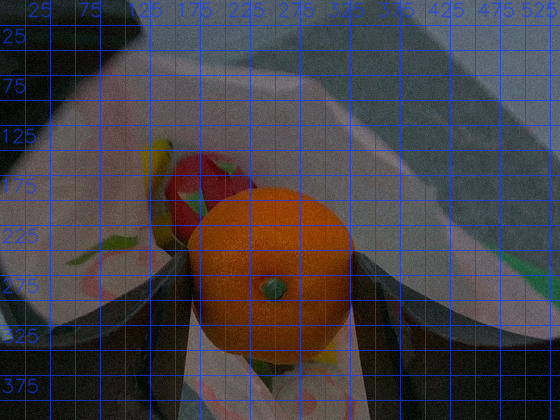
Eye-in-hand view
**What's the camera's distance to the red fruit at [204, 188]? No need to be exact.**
34 cm

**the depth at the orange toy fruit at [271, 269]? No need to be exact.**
12 cm

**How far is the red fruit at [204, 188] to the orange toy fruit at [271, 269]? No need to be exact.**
23 cm

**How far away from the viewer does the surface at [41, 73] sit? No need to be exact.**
10 cm

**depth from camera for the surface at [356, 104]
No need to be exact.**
53 cm

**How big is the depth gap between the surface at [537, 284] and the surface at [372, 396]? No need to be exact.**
33 cm

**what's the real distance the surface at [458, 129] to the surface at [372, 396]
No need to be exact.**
53 cm

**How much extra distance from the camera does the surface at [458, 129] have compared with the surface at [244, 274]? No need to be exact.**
42 cm

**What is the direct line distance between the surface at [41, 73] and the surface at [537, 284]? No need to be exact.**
54 cm

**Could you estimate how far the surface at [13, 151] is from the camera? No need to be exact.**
11 cm

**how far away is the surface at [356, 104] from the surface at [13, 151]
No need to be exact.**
49 cm

